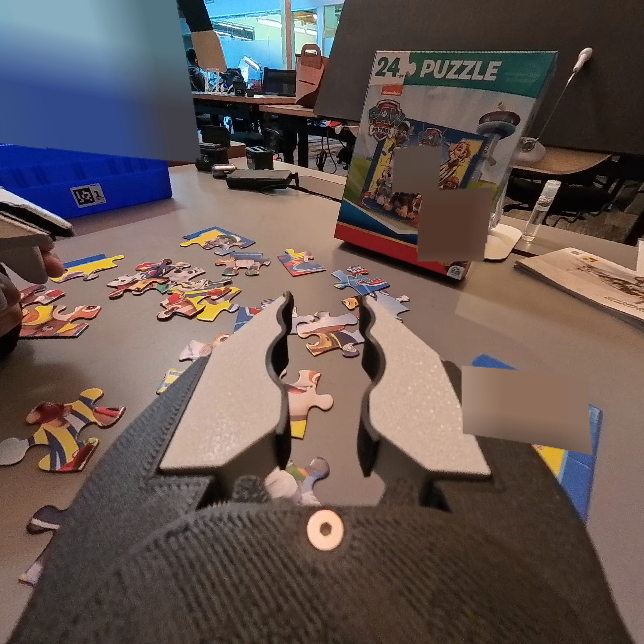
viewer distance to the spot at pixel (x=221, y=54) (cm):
226.9
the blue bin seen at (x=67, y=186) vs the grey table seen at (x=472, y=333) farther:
blue bin
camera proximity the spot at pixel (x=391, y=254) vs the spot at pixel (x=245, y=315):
spot at pixel (x=245, y=315)
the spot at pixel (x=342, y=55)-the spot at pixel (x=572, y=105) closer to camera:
spot at pixel (x=572, y=105)
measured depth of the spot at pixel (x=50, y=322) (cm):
27.5
